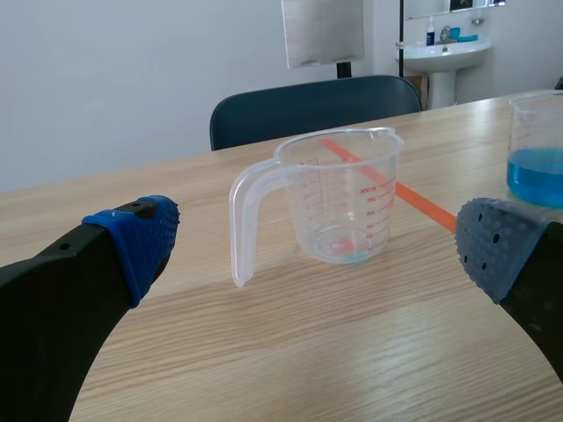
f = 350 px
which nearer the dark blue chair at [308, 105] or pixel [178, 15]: dark blue chair at [308, 105]
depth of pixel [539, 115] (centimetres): 27.0
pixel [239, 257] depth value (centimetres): 24.2
